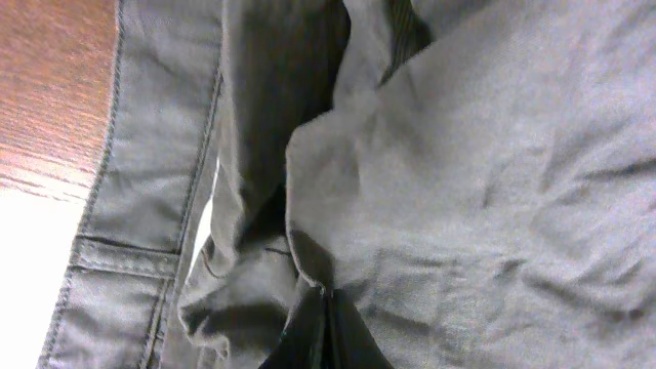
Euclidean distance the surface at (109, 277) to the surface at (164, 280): 2.4 centimeters
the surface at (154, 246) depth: 14.2 centimeters
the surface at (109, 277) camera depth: 14.3 centimeters
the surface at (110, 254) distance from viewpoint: 14.0 centimeters
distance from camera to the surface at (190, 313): 13.6 centimeters
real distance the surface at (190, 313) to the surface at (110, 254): 4.3 centimeters
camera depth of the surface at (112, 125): 13.3 centimeters
